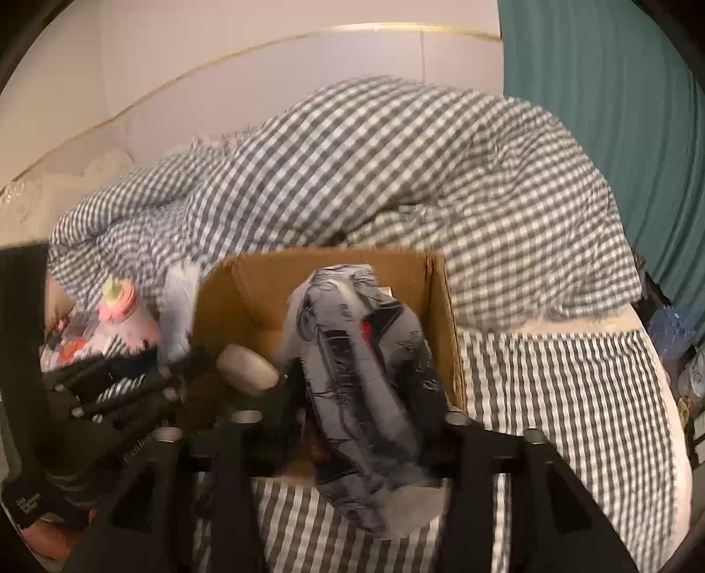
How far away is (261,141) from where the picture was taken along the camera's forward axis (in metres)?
0.29

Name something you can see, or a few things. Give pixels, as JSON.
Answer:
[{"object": "grey-and-black tissue pack", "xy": [361, 374]}]

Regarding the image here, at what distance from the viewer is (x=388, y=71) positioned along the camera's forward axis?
0.79 meters

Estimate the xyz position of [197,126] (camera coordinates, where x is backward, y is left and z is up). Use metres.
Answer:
(-1.001, 0.764, 0.844)

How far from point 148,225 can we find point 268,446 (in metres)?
0.53

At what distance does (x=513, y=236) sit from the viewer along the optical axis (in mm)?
289

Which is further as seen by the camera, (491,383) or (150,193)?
(150,193)

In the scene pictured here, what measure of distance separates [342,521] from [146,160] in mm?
1819

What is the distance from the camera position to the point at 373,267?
0.31 metres

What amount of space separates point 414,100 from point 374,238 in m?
0.19

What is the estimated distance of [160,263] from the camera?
409 mm

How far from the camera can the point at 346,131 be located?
281 mm

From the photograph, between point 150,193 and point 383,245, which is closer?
point 383,245

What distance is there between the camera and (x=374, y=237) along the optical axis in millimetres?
332

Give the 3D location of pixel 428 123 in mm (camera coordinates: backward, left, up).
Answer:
(-278, -94, 213)

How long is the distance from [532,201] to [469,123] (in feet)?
0.43

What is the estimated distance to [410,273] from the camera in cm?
31.2
